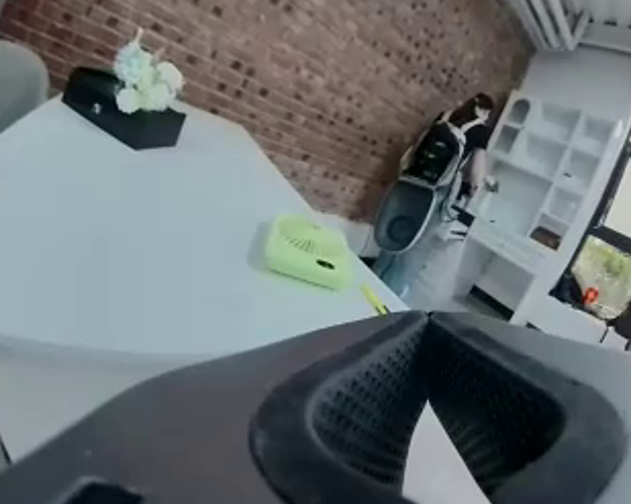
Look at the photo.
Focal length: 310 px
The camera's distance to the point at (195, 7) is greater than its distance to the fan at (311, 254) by 59 centimetres.
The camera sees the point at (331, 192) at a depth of 193 centimetres.
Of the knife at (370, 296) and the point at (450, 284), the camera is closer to the knife at (370, 296).
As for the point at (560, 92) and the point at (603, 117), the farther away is the point at (560, 92).
